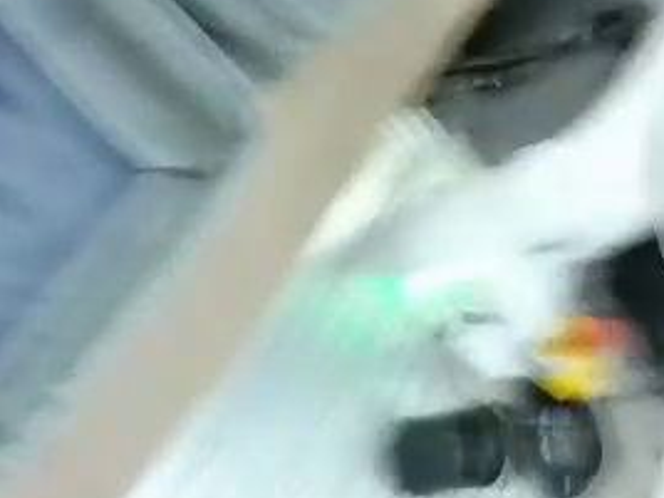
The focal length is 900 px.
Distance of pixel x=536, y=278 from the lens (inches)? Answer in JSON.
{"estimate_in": 34.4}

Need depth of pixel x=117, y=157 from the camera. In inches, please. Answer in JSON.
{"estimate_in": 22.4}

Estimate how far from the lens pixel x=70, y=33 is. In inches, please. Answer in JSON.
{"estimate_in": 21.7}

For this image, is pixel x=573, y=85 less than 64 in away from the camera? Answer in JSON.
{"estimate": false}

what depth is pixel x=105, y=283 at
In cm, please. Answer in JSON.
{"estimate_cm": 53.1}

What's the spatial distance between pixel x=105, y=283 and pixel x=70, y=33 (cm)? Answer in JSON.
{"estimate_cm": 16.5}

